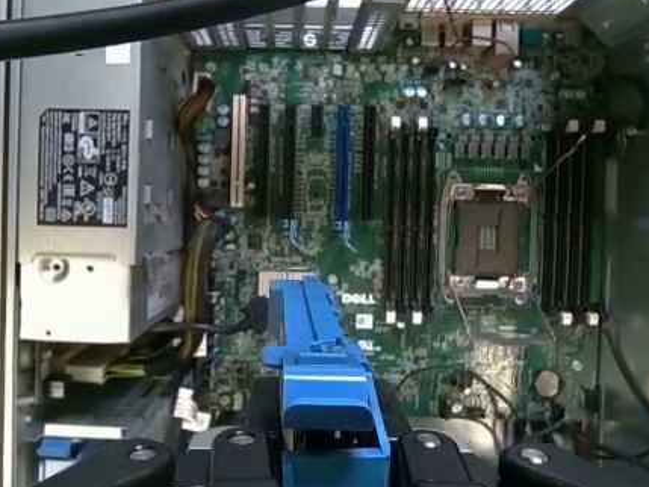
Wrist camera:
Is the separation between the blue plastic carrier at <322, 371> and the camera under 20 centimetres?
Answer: yes
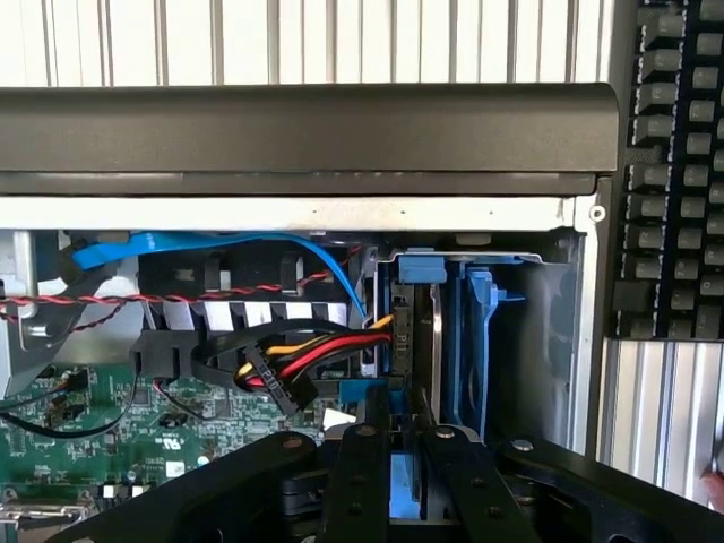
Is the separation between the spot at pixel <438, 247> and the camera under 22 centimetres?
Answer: yes
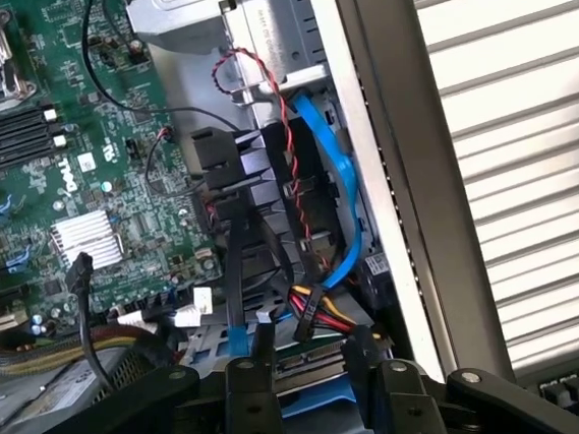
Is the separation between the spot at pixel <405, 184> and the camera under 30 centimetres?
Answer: yes
